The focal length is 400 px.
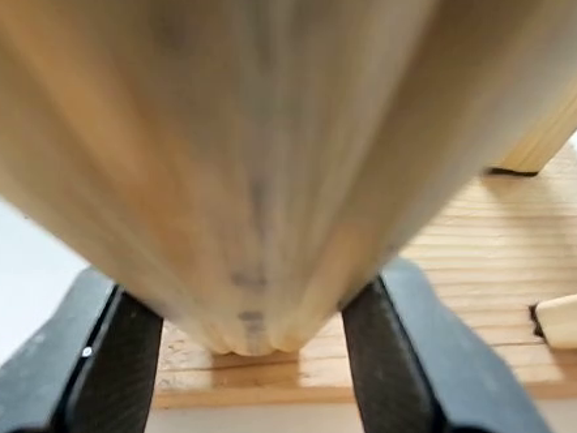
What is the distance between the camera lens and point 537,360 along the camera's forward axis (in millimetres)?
149

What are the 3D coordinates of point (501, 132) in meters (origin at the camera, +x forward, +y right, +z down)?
(0.047, 0.024, -0.009)

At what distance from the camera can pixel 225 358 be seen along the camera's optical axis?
129mm

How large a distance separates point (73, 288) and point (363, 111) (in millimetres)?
59

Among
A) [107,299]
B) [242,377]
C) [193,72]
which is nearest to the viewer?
[193,72]

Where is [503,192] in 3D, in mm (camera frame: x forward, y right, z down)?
(196, 102, -11)

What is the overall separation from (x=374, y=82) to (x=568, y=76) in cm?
2.2

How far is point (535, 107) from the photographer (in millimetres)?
45

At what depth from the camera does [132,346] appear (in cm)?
7.0

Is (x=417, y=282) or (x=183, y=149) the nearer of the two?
(x=183, y=149)

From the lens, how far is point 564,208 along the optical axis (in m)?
0.195

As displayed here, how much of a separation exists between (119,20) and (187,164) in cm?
1.6

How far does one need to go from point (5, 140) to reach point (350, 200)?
40 mm

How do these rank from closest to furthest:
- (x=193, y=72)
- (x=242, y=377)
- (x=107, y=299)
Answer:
(x=193, y=72)
(x=107, y=299)
(x=242, y=377)

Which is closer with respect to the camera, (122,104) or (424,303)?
(122,104)

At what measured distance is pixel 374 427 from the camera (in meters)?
0.073

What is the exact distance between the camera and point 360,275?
0.223 ft

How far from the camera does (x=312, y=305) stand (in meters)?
0.075

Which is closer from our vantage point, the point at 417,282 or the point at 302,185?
the point at 302,185

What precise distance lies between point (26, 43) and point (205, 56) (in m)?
0.015

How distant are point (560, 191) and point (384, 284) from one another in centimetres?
17.4

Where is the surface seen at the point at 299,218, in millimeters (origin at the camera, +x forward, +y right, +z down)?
(53, 1, 0)

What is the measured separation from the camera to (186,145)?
0.042 meters
